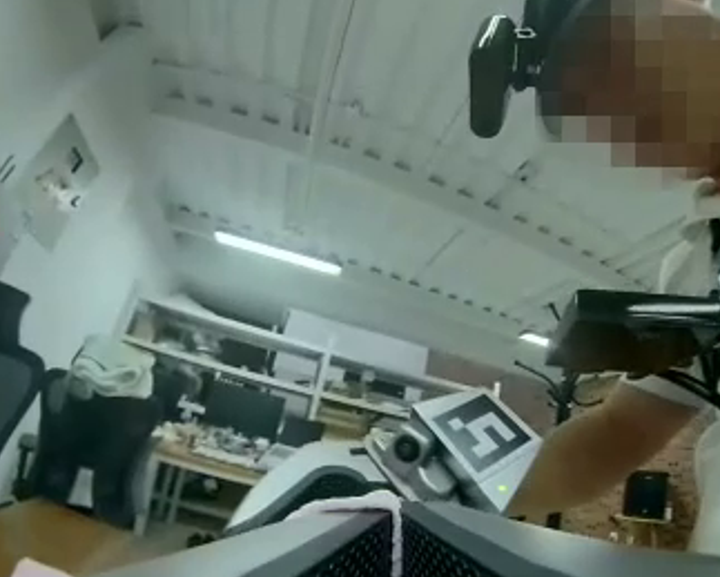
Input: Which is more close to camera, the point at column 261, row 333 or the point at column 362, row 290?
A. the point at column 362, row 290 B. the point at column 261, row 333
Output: B
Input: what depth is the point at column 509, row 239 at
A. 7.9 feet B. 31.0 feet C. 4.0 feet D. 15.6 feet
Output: A
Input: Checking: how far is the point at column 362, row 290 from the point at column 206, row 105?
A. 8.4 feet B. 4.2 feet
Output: A
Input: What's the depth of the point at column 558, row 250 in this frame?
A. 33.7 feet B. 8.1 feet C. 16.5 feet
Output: B
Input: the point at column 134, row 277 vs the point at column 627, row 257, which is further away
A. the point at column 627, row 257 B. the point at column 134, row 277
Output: B
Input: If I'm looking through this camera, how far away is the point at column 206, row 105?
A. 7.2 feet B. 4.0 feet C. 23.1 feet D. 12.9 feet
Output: A
